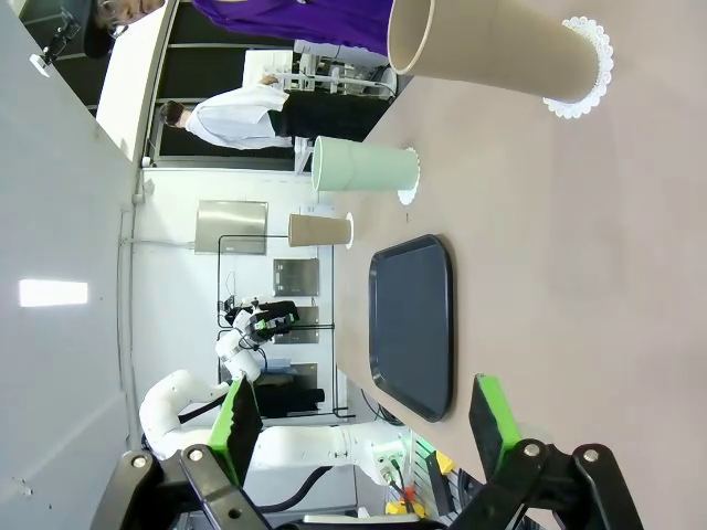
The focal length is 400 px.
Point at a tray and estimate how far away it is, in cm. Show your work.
Pixel: (411, 322)
Opposite edges: (412, 240), (412, 411)
Size in the image = 411 - 240 = 171 px
Physical size ≈ 26.3 cm
Depth = focal length * physical size / size in the image = 400 * 26.3 / 171 = 61.5 cm
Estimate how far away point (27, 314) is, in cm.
190.3
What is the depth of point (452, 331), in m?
0.51
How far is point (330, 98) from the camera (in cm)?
238.3
